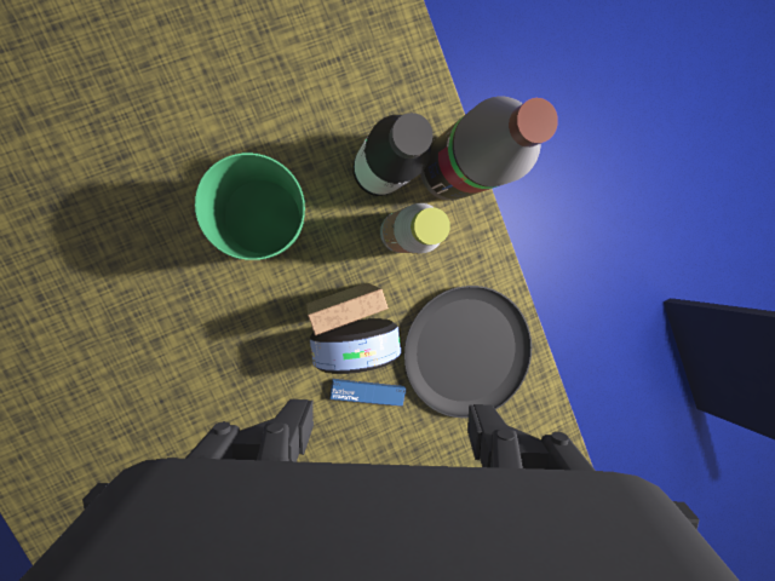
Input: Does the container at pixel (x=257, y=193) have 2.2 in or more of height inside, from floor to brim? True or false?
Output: true
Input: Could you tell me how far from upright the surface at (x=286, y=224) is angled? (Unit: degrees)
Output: 90°
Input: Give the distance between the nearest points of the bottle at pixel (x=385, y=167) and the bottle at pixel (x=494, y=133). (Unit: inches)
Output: 0.7 in
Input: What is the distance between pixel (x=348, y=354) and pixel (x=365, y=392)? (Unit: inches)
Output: 3.9 in
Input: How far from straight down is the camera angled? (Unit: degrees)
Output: 12°
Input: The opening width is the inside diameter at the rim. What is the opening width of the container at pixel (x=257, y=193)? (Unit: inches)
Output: 3.0 in
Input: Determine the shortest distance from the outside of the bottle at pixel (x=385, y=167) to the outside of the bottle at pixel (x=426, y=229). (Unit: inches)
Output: 0.8 in
